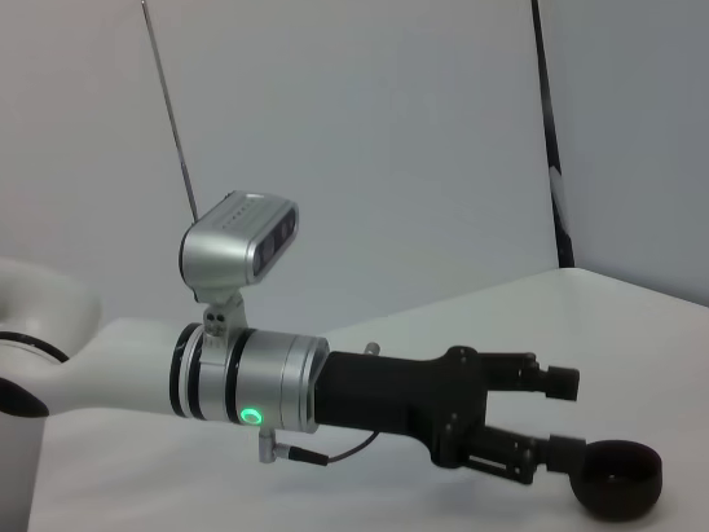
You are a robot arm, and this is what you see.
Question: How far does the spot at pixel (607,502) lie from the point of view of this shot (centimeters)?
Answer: 44.2

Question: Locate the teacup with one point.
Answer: (619,483)

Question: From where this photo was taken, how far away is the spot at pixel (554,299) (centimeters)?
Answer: 83.2

